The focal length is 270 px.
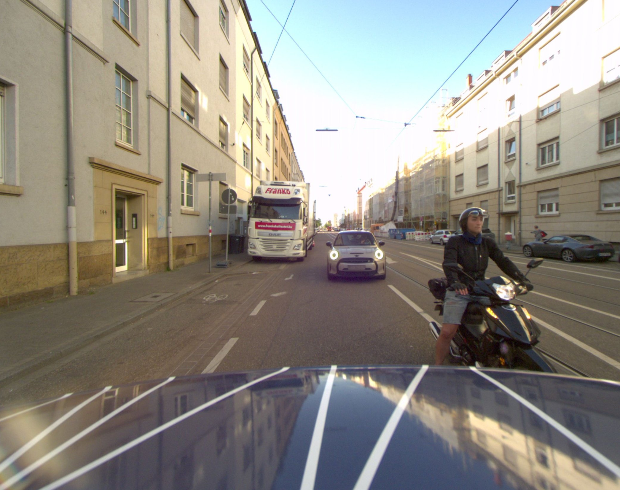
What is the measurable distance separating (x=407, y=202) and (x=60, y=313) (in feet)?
135

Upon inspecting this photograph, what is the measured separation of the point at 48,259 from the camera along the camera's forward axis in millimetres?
5682

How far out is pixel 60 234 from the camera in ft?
19.4

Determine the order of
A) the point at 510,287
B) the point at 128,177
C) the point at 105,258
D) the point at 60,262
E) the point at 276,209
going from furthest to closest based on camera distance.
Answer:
1. the point at 276,209
2. the point at 128,177
3. the point at 105,258
4. the point at 60,262
5. the point at 510,287

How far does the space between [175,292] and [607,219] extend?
19593 millimetres

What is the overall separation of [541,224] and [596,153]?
5.22 meters

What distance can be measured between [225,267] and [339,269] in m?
4.80

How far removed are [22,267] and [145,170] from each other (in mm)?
4167

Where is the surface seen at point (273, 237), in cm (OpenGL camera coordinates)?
(-146, 35, -1162)

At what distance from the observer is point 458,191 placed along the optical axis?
27.3 m

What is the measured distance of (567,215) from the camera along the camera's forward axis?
14.7 m

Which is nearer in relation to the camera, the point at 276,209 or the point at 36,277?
the point at 36,277

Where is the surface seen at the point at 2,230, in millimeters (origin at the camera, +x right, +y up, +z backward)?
(-5003, 263, -4933)

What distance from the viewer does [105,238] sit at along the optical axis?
7068mm

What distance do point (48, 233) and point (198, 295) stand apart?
3040 mm

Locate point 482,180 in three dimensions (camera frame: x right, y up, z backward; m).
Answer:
(16.19, 6.04, -23.51)

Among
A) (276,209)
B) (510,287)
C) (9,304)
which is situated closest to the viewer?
(510,287)

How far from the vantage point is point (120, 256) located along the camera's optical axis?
29.0 ft

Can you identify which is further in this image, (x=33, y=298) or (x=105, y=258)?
(x=105, y=258)

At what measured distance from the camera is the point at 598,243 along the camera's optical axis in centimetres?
1085

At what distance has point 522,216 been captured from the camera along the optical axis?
18386 millimetres

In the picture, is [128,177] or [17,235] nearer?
[17,235]

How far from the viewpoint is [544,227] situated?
16460mm
